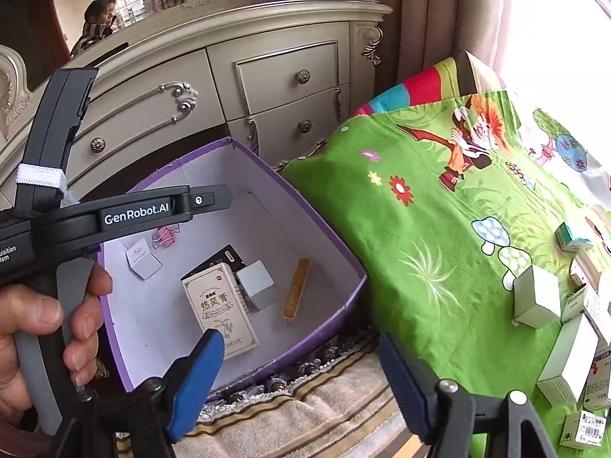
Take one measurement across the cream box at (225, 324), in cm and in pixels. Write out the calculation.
Real size ≈ 9.7 cm
Opposite edges: (204, 269), (238, 355)
Size in pixels = √((238 - 204)² + (355 - 269)²) = 92 px
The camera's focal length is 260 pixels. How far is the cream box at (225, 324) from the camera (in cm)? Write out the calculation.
Depth = focal length × real size / size in pixels = 260 × 9.7 / 92 = 27.4 cm
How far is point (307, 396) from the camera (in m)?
0.165
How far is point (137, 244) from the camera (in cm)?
35.2
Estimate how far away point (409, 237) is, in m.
0.224
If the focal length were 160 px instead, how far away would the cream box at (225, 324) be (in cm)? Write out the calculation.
Depth = focal length × real size / size in pixels = 160 × 9.7 / 92 = 16.9 cm
